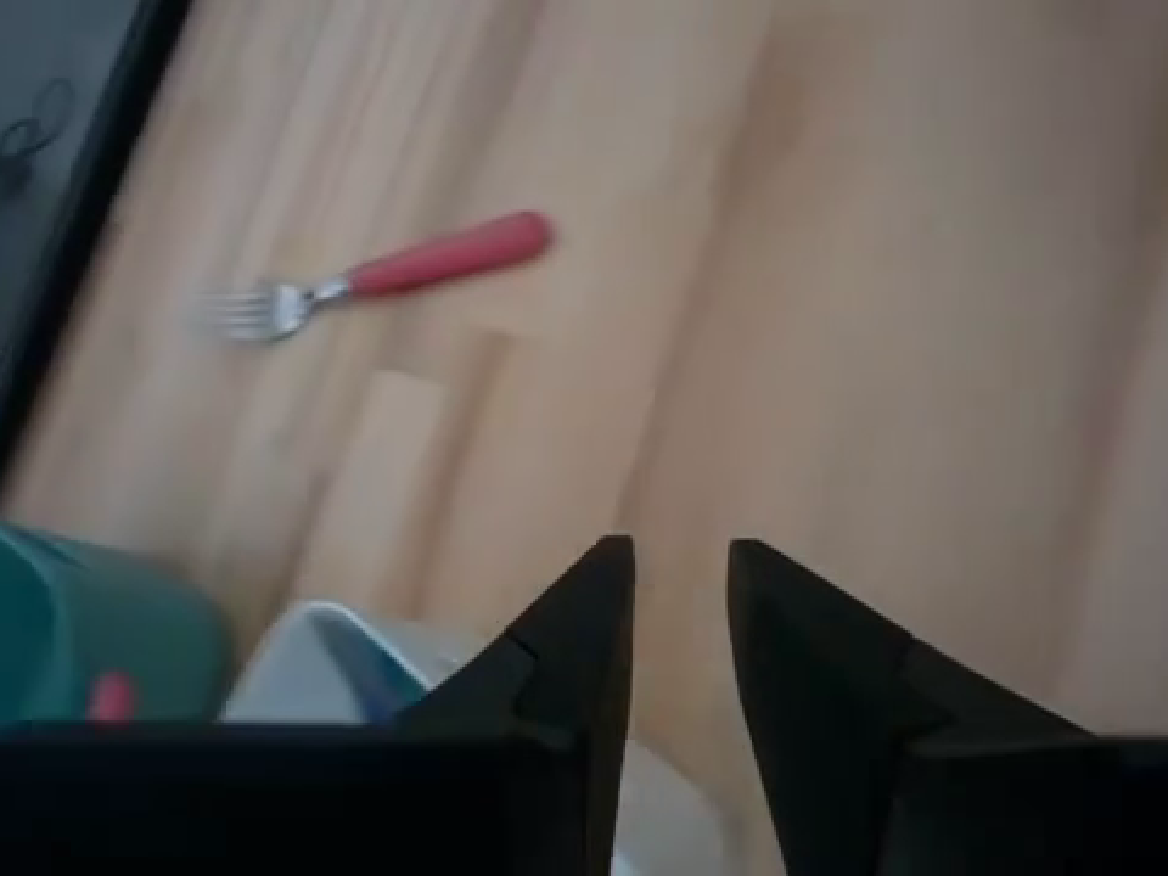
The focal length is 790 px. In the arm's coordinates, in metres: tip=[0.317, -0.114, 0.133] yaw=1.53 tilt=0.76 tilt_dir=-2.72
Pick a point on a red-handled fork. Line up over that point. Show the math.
Red-handled fork: pixel (385, 264)
Spot straight below the gripper: (843, 648)
Gap right in the image ≈ -0.178 m
Gap up in the image ≈ 0.167 m
Image right, in the arm's axes = (cos(yaw), sin(yaw)) = (cos(1.53), sin(1.53)) = (0.041, 0.999)
Image up, in the arm's axes = (-sin(yaw), cos(yaw)) = (-0.999, 0.041)
Move = gap right × image right + gap up × image up = -0.178 × (0.041, 0.999) + 0.167 × (-0.999, 0.041) = (-0.174, -0.171) m
New position = tip + move = (0.317, -0.114) + (-0.174, -0.171) = (0.143, -0.285) m
Length of the move = √((-0.174)² + (-0.171)²) = 0.244 m
Lined up before the move (within 0.02 m)? 0.244 ≥ 0.02, so no
